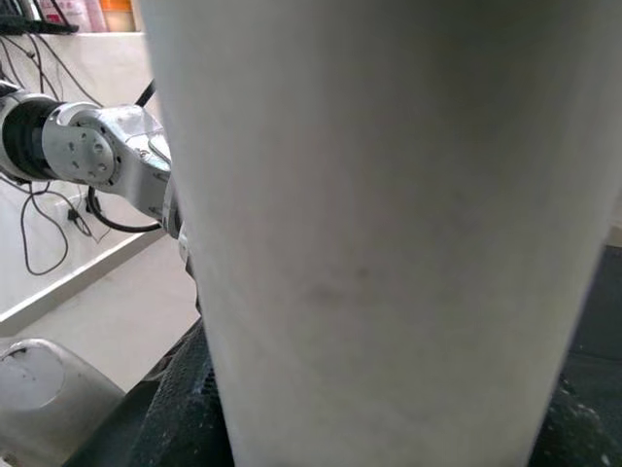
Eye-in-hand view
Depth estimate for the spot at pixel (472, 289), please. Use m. 0.05 meters
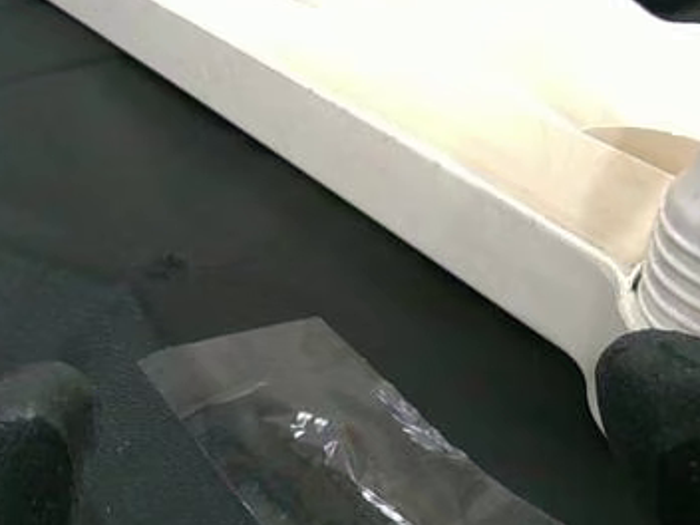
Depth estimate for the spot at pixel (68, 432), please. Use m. 0.08 meters
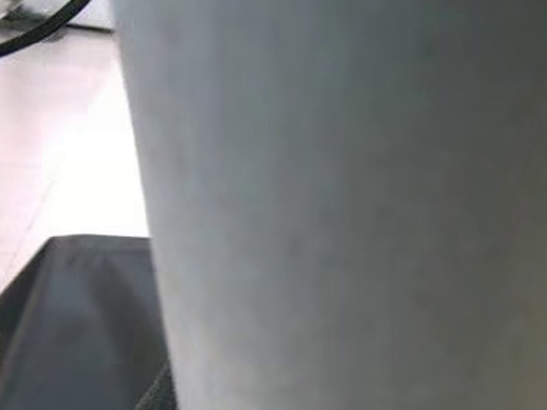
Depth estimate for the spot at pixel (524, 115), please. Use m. 0.04 meters
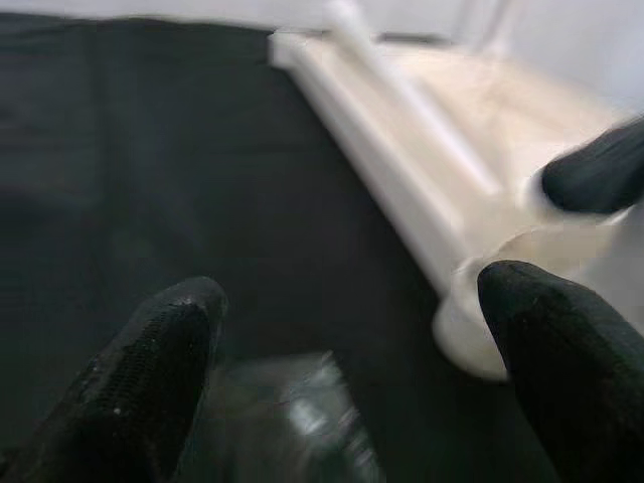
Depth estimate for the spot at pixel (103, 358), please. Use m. 0.07 meters
